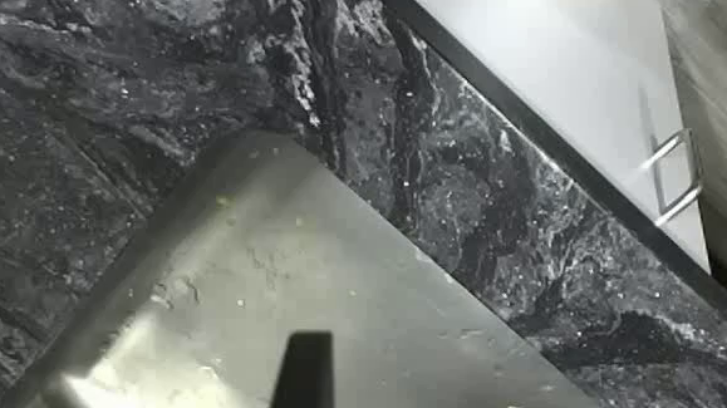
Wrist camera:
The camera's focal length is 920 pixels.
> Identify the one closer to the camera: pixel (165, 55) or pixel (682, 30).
pixel (165, 55)
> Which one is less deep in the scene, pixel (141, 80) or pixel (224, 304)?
pixel (141, 80)
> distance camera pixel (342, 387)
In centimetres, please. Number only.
74.6
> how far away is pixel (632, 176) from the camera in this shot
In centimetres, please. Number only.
55.5
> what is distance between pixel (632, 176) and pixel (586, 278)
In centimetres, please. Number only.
10.6
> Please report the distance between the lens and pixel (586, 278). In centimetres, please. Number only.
47.7
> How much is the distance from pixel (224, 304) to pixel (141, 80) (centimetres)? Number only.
26.4
